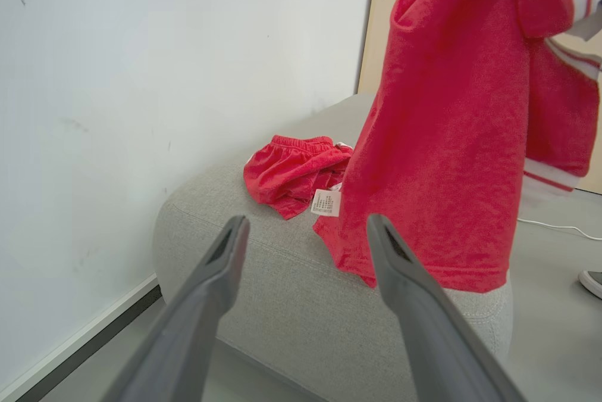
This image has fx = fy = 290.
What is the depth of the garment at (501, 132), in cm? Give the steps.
Actual size ≈ 16.0 cm
Edges: (379, 88), (588, 164)
Size in pixels = √((588 − 379)² + (164 − 88)²) = 222 px
Depth = focal length × actual size / size in pixels = 290 × 16.0 / 222 = 20.9 cm
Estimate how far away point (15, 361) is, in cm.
43.9
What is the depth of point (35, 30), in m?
0.355
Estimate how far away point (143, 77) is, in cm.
50.9
